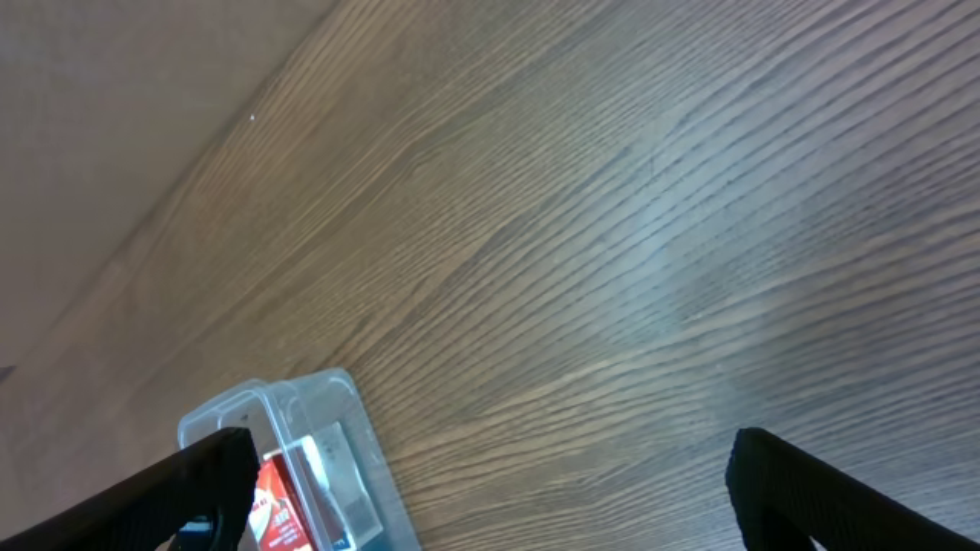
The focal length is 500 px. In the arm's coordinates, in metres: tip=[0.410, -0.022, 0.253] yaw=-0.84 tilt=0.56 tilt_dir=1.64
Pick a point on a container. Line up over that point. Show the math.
Container: pixel (303, 418)
Where the gripper would land: (665, 293)
Offset right in the image ≈ -0.265 m
Offset up in the image ≈ -0.113 m
Image right, in the arm's axes = (cos(yaw), sin(yaw)) = (cos(-0.84), sin(-0.84)) = (0.667, -0.745)
Image up, in the arm's axes = (-sin(yaw), cos(yaw)) = (0.745, 0.667)
Move = offset right · image right + offset up · image up = -0.265 · (0.667, -0.745) + (-0.113) · (0.745, 0.667) = (-0.261, 0.122) m
Goal = tip + move = (0.410, -0.022) + (-0.261, 0.122) = (0.149, 0.100) m
Distance to move = √((-0.261)² + 0.122²) = 0.288 m
Lined up already (within 0.02 m)? 0.288 ≥ 0.02, so no
